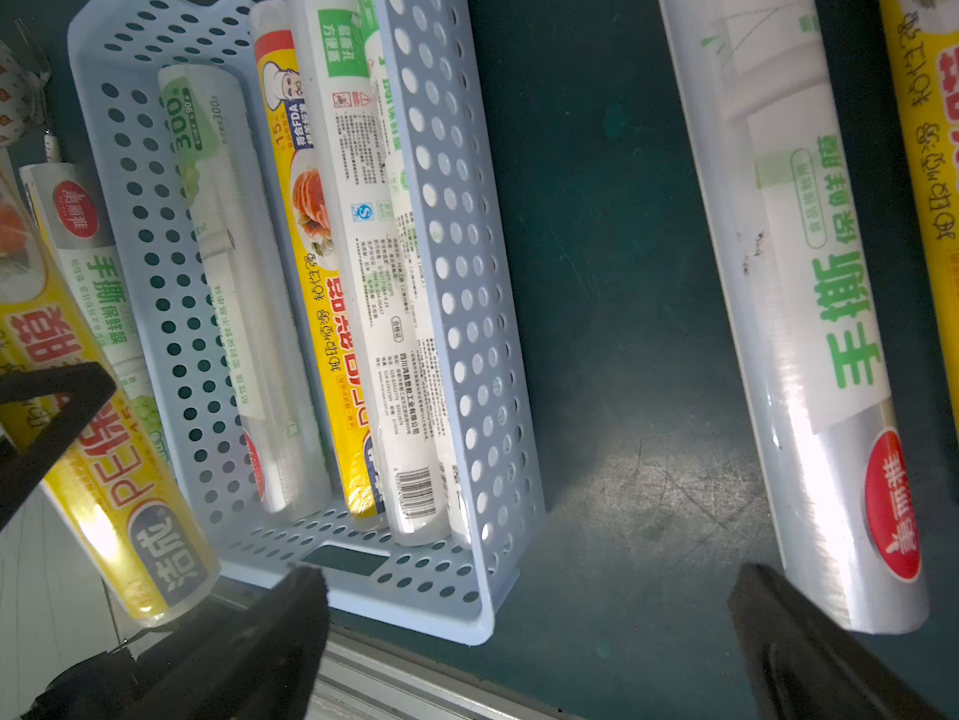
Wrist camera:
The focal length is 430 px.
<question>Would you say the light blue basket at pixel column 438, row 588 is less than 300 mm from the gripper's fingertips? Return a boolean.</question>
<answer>True</answer>
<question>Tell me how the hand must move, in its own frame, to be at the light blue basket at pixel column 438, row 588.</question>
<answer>Left: 48 mm, down: 116 mm, forward: 88 mm</answer>
